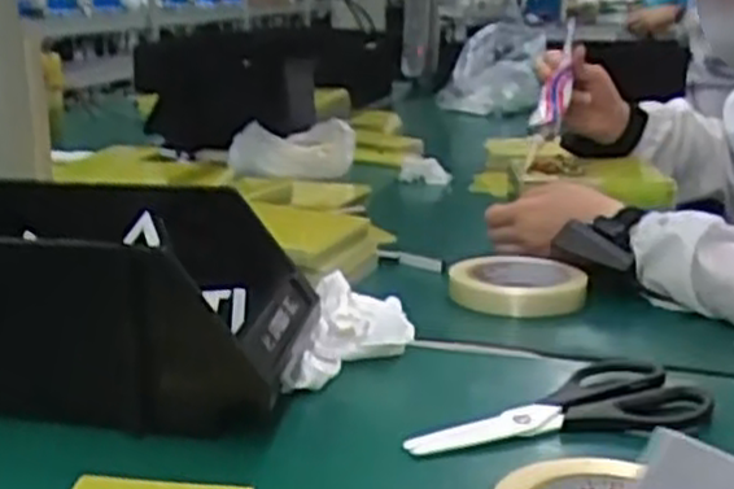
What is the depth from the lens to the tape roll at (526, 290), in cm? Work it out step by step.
Edges: (448, 285), (587, 289)
Actual size parallel to the image plane ≈ 11.9 cm
Apparent size = sqrt((587 - 448)^2 + (289 - 285)^2) = 139 px
Focal length ≈ 930 px
Distance = focal length * actual size / apparent size = 930 * 11.9 / 139 = 79.6 cm
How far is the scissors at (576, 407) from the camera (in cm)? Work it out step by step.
Edges: (405, 440), (714, 407)
Actual size parallel to the image plane ≈ 19.1 cm
Apparent size = sqrt((714 - 405)^2 + (440 - 407)^2) = 311 px
Distance = focal length * actual size / apparent size = 930 * 19.1 / 311 = 57.1 cm
